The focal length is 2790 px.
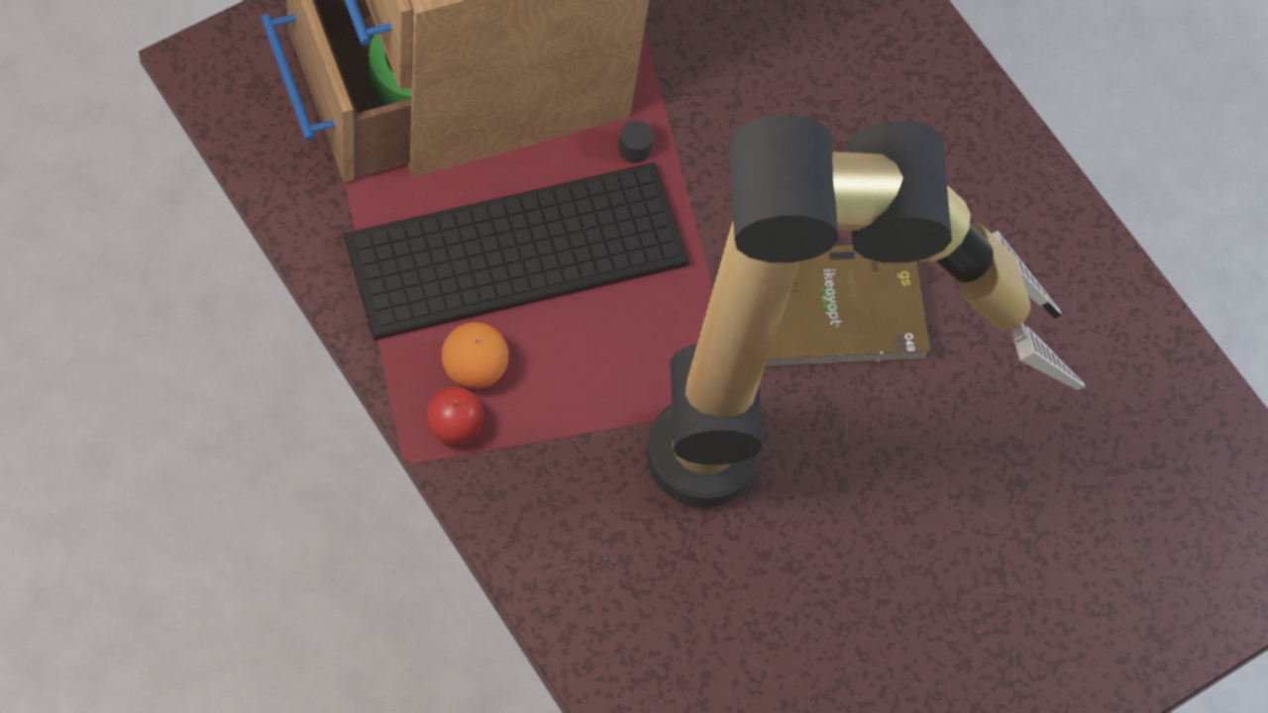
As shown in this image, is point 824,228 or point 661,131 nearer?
point 824,228

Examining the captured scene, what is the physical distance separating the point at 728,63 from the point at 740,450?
558mm

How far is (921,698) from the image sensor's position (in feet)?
9.488

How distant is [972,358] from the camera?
10.053 ft

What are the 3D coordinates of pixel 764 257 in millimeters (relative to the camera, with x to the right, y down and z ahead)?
(115, -87, 2454)

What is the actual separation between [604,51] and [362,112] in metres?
0.269

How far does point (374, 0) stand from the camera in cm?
293.1

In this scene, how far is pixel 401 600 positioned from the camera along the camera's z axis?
378.7cm

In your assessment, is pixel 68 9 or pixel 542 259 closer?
pixel 542 259

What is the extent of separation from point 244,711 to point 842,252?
1.136 m

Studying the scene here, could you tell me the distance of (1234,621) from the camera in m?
2.958

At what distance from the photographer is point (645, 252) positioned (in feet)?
10.064

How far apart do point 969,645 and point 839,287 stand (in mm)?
423

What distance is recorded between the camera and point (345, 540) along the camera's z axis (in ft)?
12.525

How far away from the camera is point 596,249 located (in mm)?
3063

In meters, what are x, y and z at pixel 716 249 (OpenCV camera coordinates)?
(0.092, -0.119, 3.096)

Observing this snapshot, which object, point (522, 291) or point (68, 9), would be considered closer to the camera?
point (522, 291)
